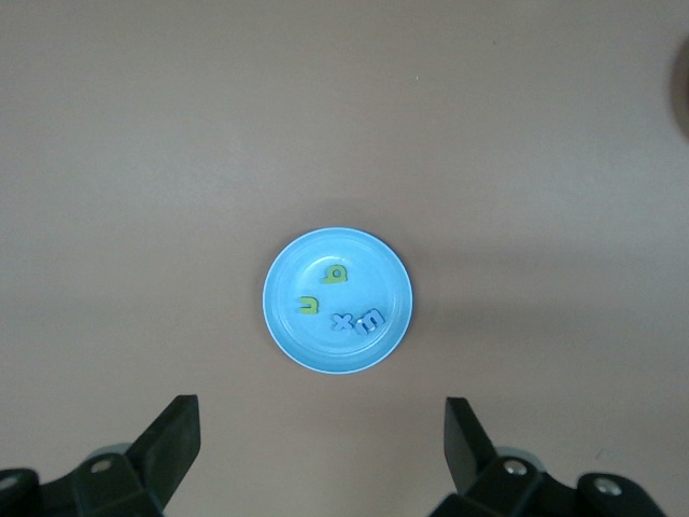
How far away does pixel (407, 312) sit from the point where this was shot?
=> Approx. 0.561 metres.
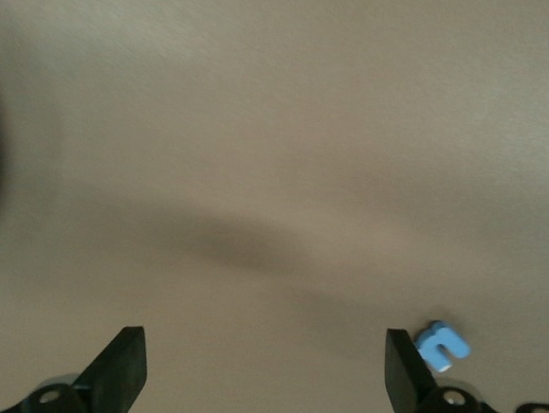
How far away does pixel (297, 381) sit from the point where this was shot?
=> Approx. 0.255 metres.
